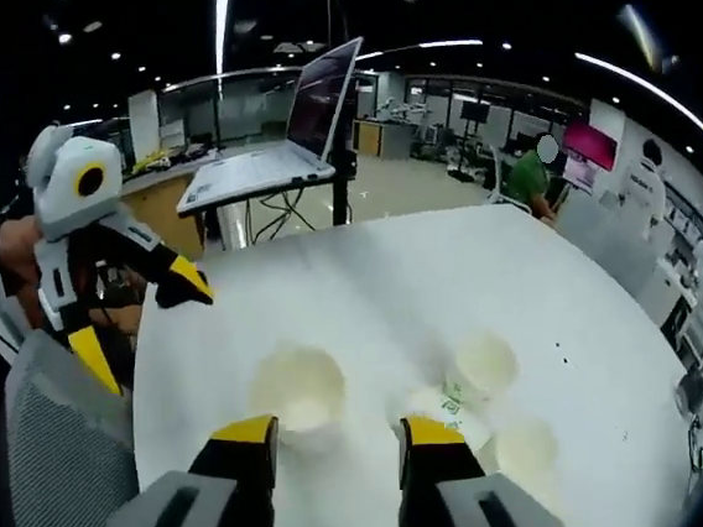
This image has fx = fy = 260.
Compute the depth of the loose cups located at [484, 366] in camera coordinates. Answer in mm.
207 mm
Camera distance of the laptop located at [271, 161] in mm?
500 mm
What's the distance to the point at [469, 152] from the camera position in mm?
4250 mm
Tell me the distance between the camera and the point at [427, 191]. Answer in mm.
3078 mm
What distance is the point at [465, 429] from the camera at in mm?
167 mm
